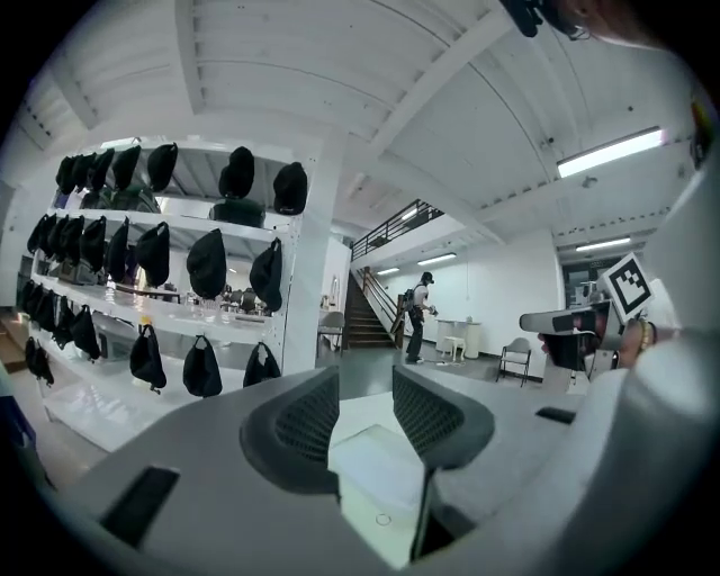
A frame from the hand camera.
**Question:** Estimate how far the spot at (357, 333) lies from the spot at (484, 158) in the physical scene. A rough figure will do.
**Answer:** 3.6 meters

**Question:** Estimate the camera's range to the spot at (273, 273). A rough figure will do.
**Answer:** 0.6 meters

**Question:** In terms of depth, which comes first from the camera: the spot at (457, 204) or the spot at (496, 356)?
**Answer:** The spot at (457, 204)

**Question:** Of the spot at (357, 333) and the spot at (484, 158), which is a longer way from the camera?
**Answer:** The spot at (357, 333)

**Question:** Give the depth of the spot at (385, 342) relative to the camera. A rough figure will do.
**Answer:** 3.6 meters

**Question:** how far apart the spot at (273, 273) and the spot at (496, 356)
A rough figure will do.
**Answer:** 3.9 meters

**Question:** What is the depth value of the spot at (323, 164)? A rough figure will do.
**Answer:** 1.2 meters

